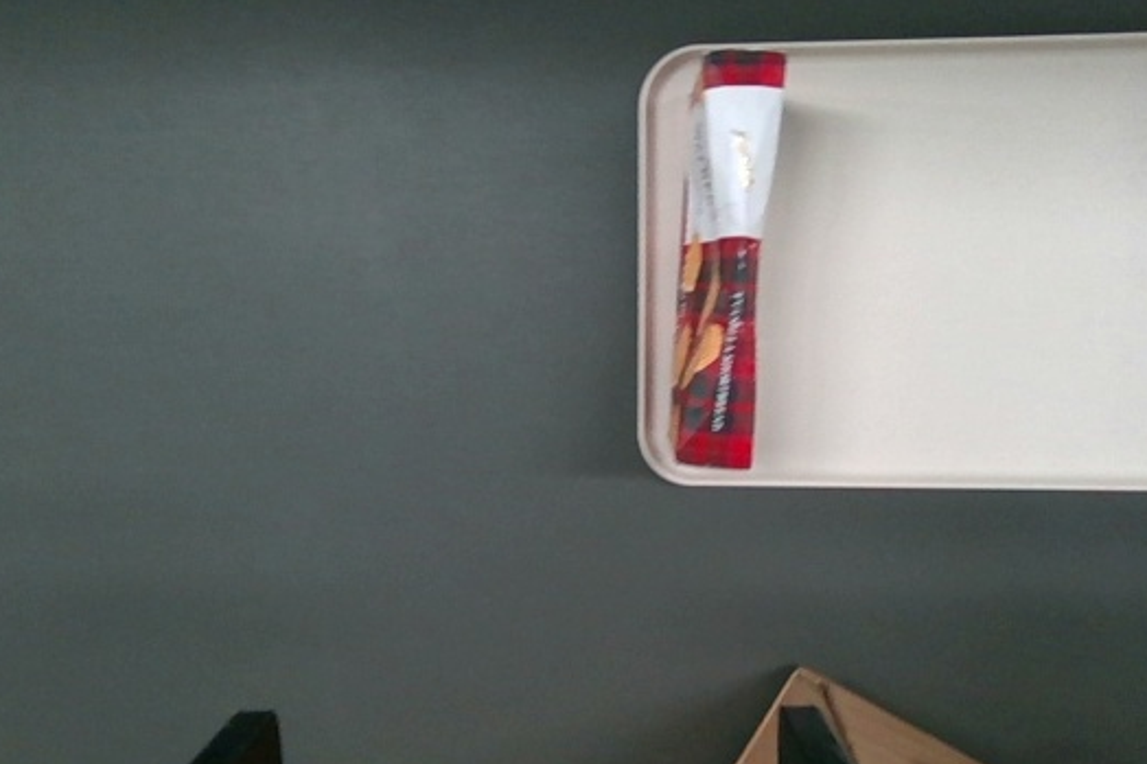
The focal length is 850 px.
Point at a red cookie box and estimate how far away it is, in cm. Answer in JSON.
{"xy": [727, 257], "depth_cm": 43.6}
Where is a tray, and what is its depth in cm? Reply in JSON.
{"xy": [1018, 279], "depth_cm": 50.8}
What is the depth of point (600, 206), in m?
0.524
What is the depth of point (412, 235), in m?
0.539
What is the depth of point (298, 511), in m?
0.579
